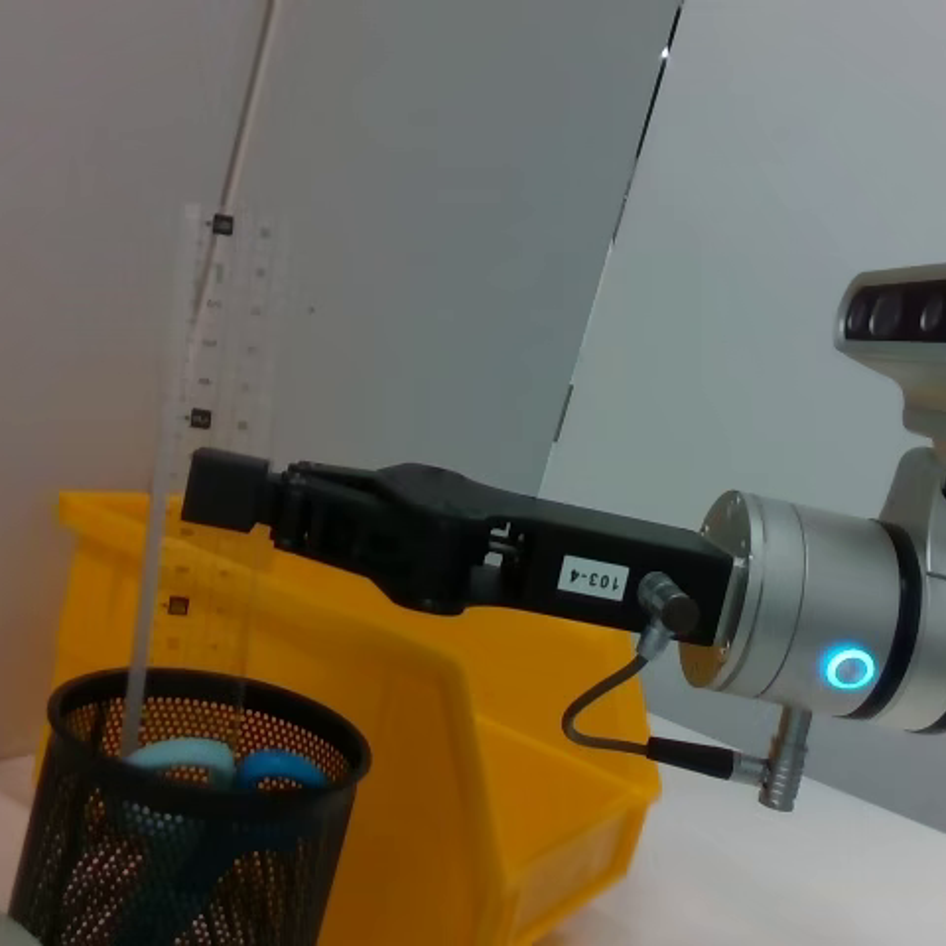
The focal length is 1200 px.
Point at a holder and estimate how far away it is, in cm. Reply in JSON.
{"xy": [186, 809], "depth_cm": 27.6}
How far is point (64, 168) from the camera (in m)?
0.434
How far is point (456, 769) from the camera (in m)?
0.378
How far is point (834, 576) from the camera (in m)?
0.334
